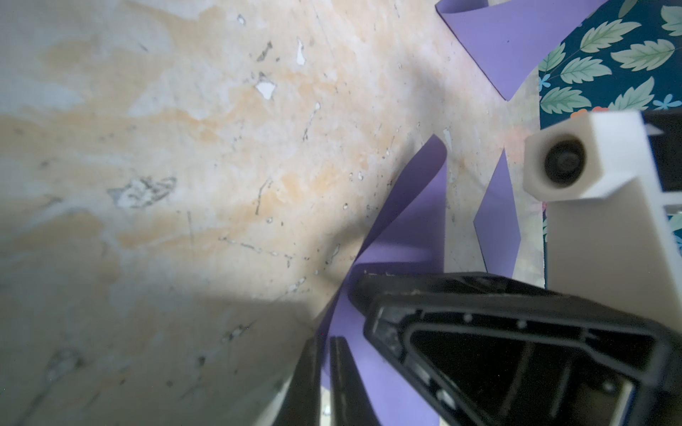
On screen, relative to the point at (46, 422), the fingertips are higher.
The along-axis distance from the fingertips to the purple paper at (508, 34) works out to 8.2 inches.
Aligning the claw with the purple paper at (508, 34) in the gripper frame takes 6.6 inches to the right and 5.0 inches up.
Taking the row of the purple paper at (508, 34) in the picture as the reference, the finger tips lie below it.
